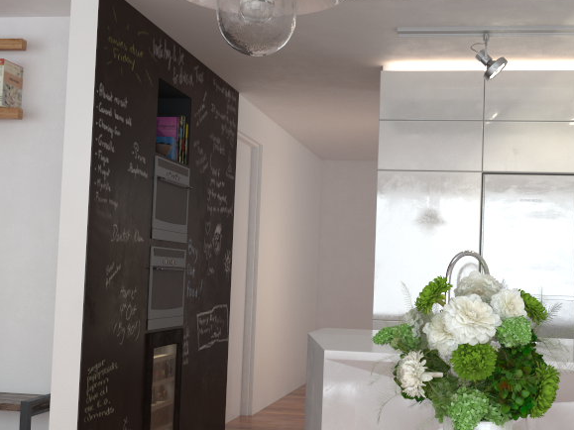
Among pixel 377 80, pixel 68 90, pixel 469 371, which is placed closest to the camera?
pixel 469 371

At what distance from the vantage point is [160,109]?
5.56 meters

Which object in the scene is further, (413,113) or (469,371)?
(413,113)

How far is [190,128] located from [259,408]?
2951 millimetres

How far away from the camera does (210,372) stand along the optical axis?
6.04m

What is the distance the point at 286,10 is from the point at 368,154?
780 centimetres

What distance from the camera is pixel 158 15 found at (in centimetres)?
471

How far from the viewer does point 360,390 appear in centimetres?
342

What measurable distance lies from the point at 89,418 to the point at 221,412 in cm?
225

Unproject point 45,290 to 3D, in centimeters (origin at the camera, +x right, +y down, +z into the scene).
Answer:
(-128, 40, 472)

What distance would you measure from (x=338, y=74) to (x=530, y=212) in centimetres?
160

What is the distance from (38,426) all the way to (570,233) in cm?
318

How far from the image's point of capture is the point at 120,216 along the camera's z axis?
4470 millimetres

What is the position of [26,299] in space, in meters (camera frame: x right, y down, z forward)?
(-1.38, 0.45, 4.74)

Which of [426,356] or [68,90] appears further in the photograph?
[68,90]

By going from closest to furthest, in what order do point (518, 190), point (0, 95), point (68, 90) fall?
point (68, 90) → point (0, 95) → point (518, 190)

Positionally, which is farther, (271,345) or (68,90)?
(271,345)

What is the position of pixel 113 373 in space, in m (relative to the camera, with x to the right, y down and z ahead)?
(-0.86, 0.79, 4.42)

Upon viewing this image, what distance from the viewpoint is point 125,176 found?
452 cm

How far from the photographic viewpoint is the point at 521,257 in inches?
203

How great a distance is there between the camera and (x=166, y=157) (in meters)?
5.09

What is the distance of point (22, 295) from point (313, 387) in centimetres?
188

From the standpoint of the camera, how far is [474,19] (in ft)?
14.7
